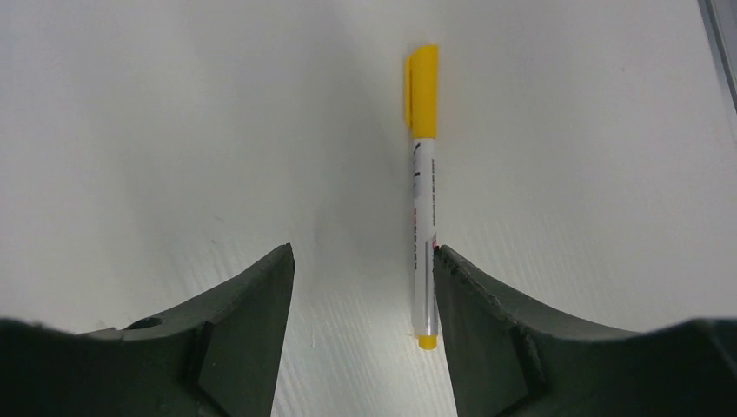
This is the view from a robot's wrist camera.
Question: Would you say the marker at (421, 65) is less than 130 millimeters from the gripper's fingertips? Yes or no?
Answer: Yes.

